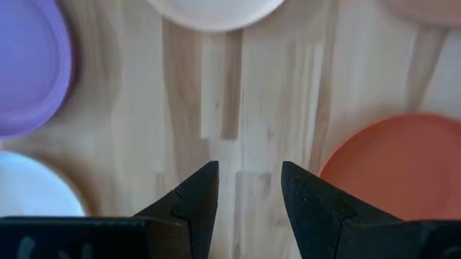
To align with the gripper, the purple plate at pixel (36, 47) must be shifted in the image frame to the right.
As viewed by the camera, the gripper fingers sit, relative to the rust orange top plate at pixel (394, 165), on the left.
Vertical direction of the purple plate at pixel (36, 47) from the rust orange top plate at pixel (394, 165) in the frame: up
